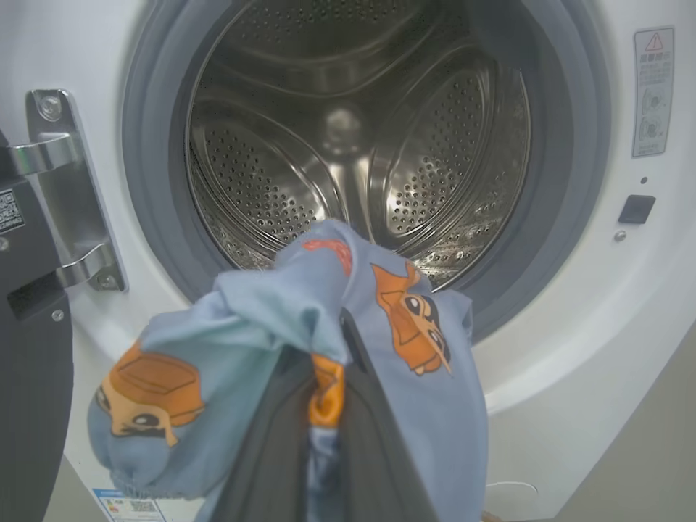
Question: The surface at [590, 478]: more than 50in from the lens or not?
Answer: No.

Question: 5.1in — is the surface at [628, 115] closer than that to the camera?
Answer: No.

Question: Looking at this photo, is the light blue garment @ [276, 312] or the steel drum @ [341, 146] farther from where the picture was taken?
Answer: The steel drum.

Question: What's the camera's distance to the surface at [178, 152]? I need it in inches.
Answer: Around 9.5in.

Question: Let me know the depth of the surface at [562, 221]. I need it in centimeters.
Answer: Around 27.5cm.

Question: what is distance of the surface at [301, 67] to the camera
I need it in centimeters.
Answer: Around 52.7cm.

